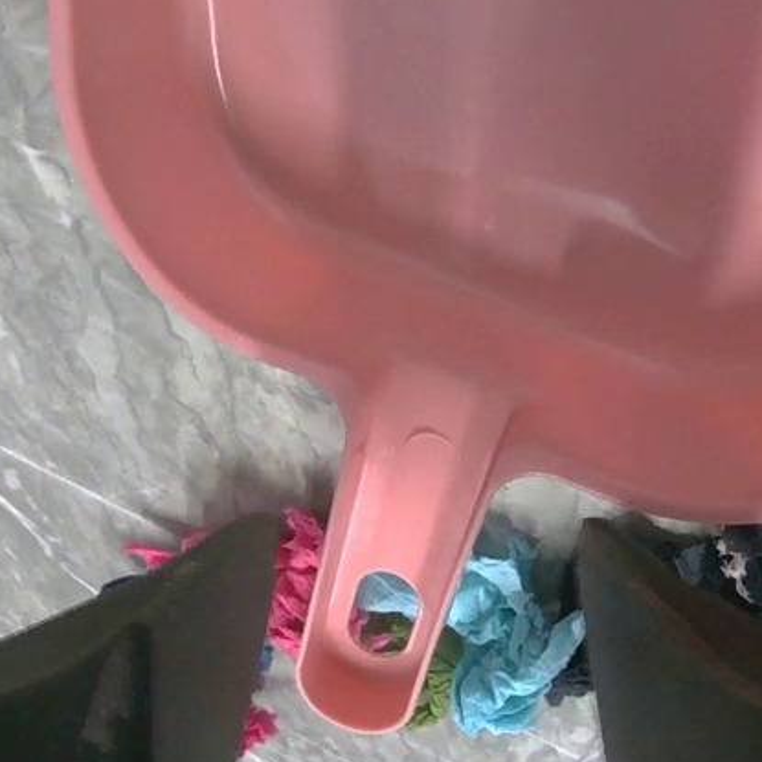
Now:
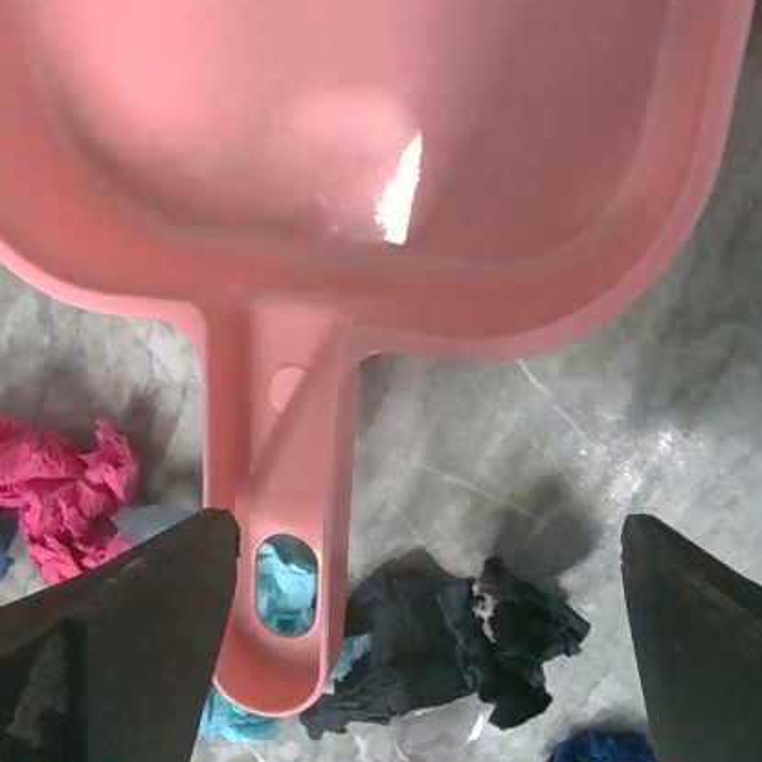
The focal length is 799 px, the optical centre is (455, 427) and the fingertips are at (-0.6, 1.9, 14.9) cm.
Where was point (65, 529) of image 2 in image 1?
[293, 618]
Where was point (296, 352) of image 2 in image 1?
[440, 421]
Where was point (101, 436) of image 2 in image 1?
[292, 522]
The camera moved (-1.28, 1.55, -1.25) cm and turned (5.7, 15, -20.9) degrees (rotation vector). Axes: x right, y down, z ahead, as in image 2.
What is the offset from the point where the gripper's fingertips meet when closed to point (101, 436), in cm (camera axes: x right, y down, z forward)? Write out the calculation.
Same point in image 1: (292, 522)
Lens distortion: small
Without the rotation = (292, 522) rotated by (-5.7, -15, 20.9) degrees = (14, 503)
Shift in x = 14 − 101 = -87 px
Pixels from centre = 14 − 455 = -441 px
Depth = (focal length × move right − pixels from centre × move ahead) ÷ shift = (799 × (-1.28) − (-441) × (-1.25)) ÷ (-87) = (-1022.72 − 551.25) ÷ (-87) = -1573.97 ÷ (-87) = 18.1 cm
Right of the camera = (x − centre x) × depth ÷ focal length = (101 − 455) × 18.1 ÷ 799 = -8.0 cm
Down from the camera = (y − centre y) × depth ÷ focal length = (436 − 427) × 18.1 ÷ 799 = 0.2 cm
From the fingertips = (right, down, depth) − fingertips = (-8.0, 0.2, 18.1) − (-0.6, 1.9, 14.9) = (-7.4, -1.7, 3.2) cm
Between the fingers? no
